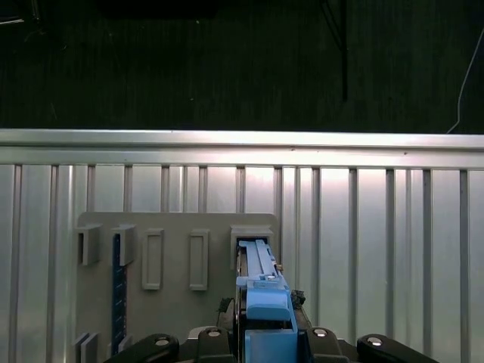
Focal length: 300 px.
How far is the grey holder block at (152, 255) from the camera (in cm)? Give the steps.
True size: about 6.0 cm
Opposite edges: (151, 290), (153, 228)
Size in the image = sqrt((153 - 151)^2 + (290 - 228)^2) = 62 px
Depth = focal length * true size / size in the image = 300 * 6.0 / 62 = 29.0 cm
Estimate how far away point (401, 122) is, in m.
1.12
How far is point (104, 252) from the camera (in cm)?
30.4
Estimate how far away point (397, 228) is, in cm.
31.6
